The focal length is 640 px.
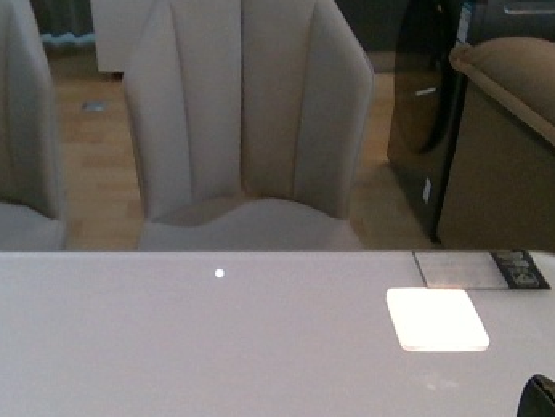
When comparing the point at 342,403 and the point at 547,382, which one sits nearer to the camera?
the point at 547,382

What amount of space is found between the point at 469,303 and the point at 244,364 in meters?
0.263

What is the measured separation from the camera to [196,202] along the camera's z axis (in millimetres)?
1354

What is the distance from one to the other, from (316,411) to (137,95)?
30.11 inches

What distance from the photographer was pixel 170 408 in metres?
0.551

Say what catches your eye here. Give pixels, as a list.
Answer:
- dark cabinet [523, 20]

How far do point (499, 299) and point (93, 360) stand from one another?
0.440 meters

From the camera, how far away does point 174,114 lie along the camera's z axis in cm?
121.5

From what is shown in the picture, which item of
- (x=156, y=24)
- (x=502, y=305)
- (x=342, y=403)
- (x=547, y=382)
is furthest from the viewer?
(x=156, y=24)

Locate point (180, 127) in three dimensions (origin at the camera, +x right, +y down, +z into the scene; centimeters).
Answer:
(-19.0, -15.6, 124.0)

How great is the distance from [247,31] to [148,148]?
284 mm

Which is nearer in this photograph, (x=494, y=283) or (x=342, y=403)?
(x=342, y=403)

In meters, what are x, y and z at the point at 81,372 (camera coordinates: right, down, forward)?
(-0.186, 0.156, 0.582)

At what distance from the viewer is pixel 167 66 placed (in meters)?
1.175

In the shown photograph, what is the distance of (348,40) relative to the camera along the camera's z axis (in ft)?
3.854

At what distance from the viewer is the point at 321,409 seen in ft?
1.848

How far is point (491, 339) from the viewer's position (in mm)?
664

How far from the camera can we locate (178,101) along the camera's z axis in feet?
3.984
